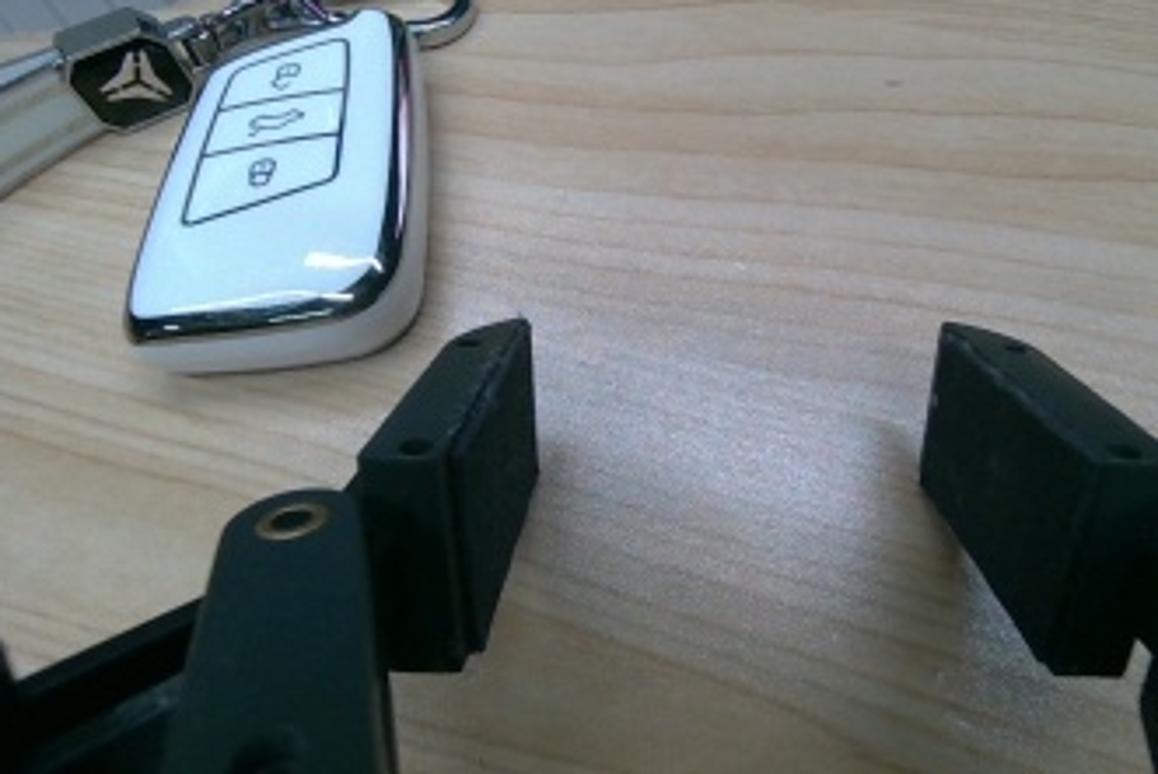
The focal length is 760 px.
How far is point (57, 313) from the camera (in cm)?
12.0
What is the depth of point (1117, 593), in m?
0.067
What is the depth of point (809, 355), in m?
0.118
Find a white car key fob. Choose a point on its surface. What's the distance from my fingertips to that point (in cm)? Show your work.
Where the fingertips would meet: at (730, 397), depth ≈ 11.2 cm
White car key fob: at (278, 278), depth ≈ 10.4 cm
Ahead = object depth - fingertip depth = 10.4 - 11.2 = -0.8 cm
Right of the fingertips ≈ -6.3 cm
Down from the fingertips ≈ -1.7 cm
Total distance = √(ahead² + right² + down²) = √((-0.8)² + (-6.3)² + (-1.7)²) = 6.6 cm
